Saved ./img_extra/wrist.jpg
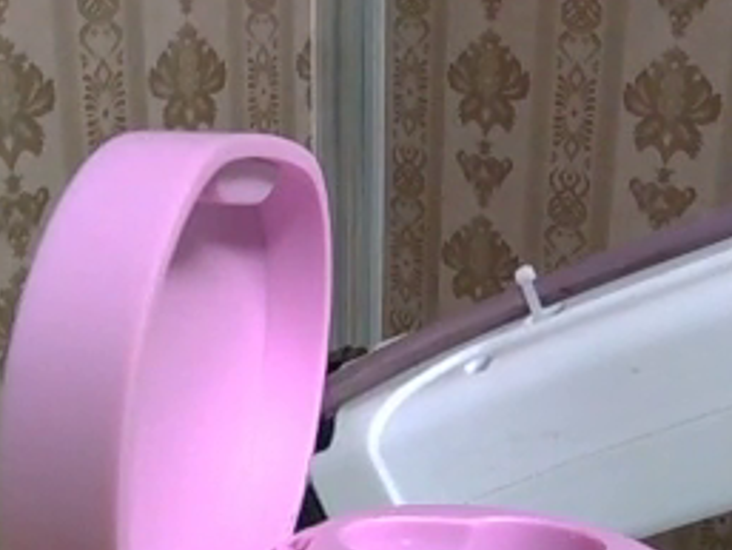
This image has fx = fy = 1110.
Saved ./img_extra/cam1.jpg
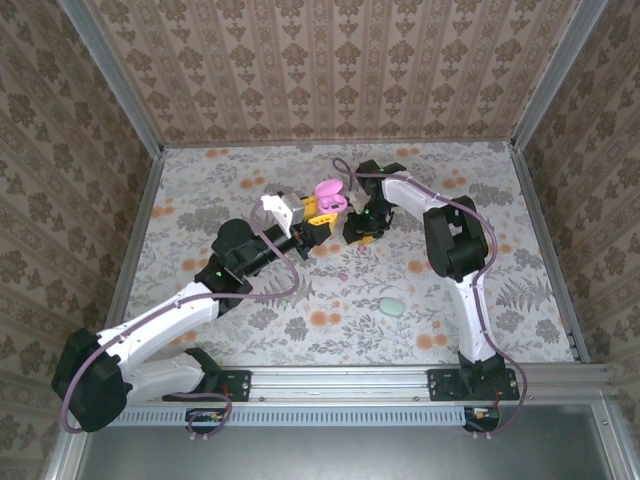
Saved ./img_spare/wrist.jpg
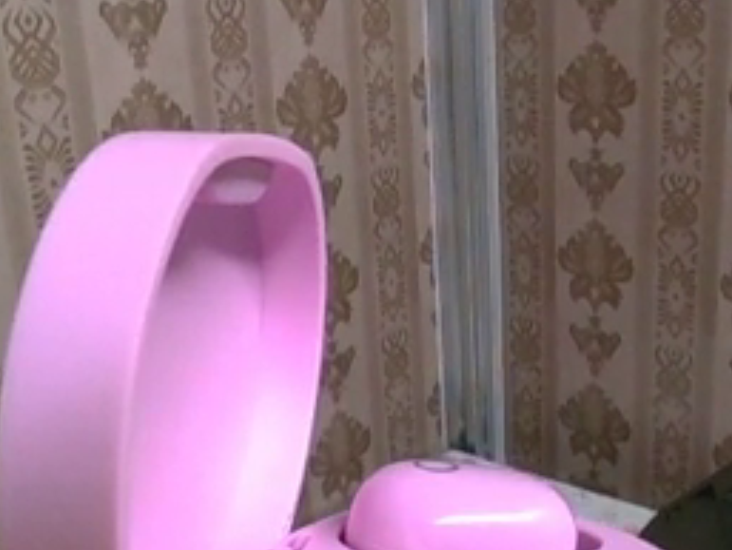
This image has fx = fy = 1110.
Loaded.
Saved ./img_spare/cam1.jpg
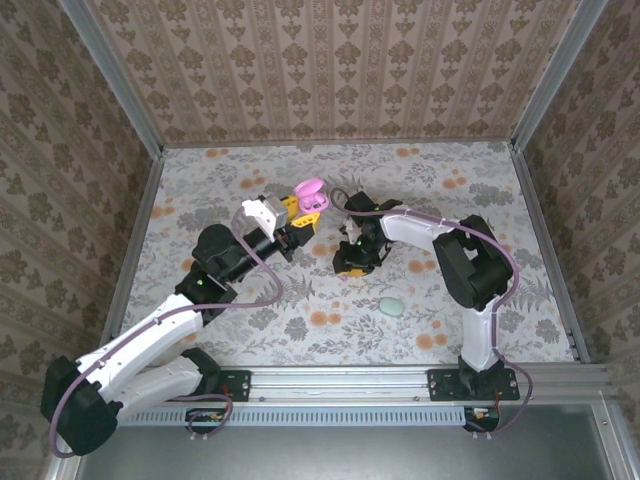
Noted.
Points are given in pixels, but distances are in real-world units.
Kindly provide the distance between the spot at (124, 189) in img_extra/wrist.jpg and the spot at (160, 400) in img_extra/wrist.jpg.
approximately 2.8 cm
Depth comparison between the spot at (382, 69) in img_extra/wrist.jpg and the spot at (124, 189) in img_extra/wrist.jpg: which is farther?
the spot at (382, 69) in img_extra/wrist.jpg
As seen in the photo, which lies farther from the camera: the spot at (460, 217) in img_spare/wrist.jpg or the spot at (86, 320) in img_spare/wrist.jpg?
the spot at (460, 217) in img_spare/wrist.jpg
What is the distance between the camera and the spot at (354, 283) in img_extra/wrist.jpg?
approximately 90.2 cm
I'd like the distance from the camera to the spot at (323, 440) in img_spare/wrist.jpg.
approximately 86.2 cm
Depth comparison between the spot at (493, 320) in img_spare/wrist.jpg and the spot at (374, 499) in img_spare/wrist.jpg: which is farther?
the spot at (493, 320) in img_spare/wrist.jpg
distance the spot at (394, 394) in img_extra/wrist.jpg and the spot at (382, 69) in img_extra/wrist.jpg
approximately 64.1 cm
